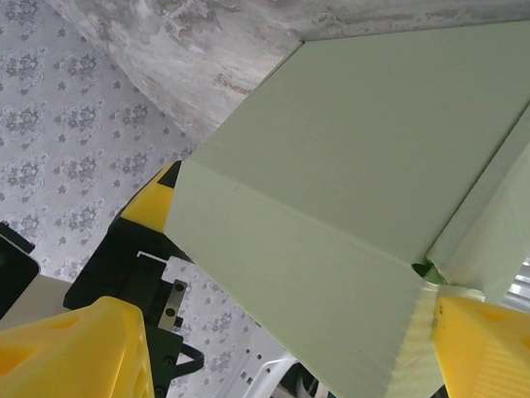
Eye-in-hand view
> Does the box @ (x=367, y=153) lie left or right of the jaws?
right
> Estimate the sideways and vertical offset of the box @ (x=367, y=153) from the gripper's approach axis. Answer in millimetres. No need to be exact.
right 33; up 21
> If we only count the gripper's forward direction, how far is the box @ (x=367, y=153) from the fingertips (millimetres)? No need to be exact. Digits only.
54
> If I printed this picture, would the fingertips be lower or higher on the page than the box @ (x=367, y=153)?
lower
